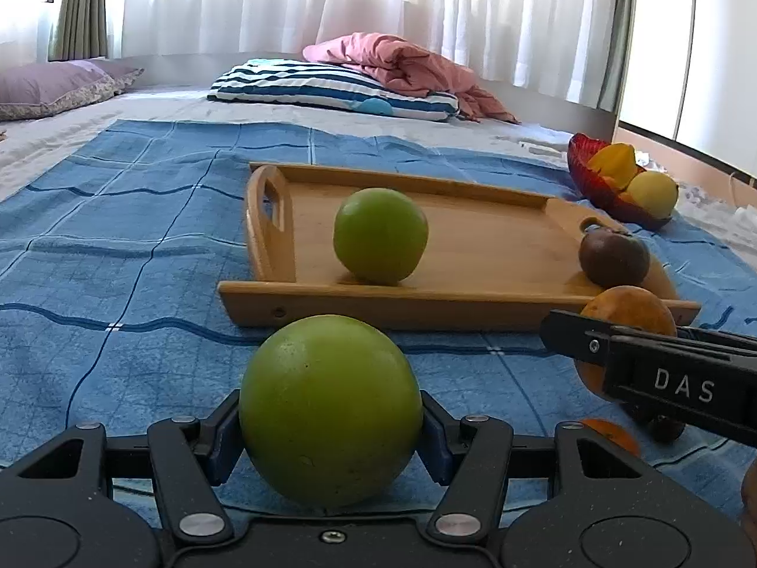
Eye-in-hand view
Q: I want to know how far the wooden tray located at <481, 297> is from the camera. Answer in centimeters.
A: 24.1
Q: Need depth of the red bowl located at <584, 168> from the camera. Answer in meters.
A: 0.576
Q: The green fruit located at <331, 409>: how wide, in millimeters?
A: 52
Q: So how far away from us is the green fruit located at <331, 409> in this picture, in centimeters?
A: 10.8
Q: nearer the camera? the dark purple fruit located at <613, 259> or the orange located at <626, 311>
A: orange
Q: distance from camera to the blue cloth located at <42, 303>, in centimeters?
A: 22.3
